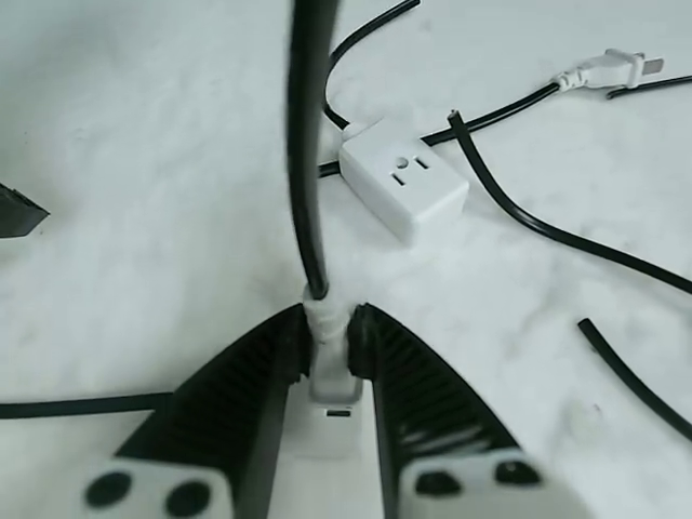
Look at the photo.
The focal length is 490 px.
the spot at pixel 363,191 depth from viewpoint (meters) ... 0.19
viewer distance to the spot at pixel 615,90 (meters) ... 0.22
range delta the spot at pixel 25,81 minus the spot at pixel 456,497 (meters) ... 0.15
